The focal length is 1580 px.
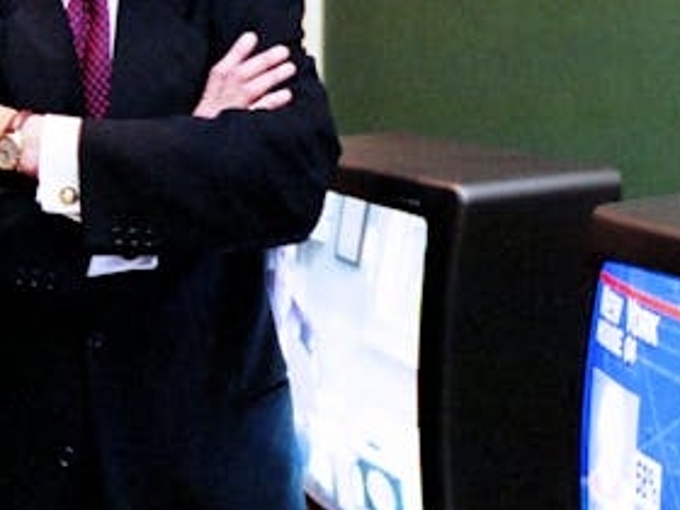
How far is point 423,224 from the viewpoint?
57.5 inches

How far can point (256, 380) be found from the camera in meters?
1.60

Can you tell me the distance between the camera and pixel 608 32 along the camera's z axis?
1.93 meters

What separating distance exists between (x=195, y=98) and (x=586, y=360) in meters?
0.53

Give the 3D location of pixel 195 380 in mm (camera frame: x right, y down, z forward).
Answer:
(-143, 124, 1557)

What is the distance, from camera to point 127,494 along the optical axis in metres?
1.52

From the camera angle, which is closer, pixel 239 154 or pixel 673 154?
pixel 239 154

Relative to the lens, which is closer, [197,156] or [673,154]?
[197,156]

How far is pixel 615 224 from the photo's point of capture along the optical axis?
1.17 m

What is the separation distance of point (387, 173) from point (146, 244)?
246mm

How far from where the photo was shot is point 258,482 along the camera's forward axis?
1595 millimetres

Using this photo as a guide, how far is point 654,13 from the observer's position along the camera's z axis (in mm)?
1844

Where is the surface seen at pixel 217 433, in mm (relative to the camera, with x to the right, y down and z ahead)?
(-122, 177, 1565)

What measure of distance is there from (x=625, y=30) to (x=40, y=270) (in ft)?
2.66

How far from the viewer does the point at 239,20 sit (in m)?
1.60

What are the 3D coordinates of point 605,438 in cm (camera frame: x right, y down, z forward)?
(20, 14, 122)

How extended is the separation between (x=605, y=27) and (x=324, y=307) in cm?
54

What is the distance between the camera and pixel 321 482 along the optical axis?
5.71 feet

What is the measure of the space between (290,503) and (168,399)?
19 cm

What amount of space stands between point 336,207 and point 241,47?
0.20m
